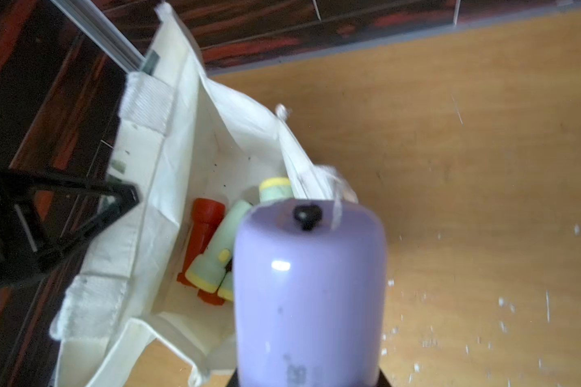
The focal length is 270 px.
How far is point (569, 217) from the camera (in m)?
0.309
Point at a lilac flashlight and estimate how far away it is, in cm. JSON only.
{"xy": [308, 258], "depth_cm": 5.8}
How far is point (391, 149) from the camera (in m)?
0.410
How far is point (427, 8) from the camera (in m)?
0.457
